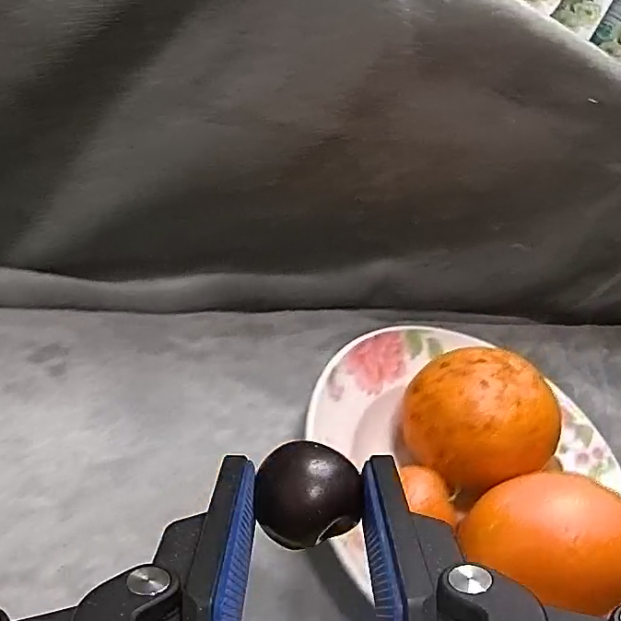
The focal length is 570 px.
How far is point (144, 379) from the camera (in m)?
0.236
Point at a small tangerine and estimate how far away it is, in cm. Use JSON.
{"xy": [427, 491], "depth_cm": 20.3}
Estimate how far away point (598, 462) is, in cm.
26.9
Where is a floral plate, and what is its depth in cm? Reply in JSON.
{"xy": [334, 402], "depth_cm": 23.3}
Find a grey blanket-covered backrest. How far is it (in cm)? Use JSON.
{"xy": [44, 65], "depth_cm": 17.5}
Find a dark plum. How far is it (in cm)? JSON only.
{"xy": [307, 494], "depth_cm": 11.5}
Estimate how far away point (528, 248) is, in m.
0.354
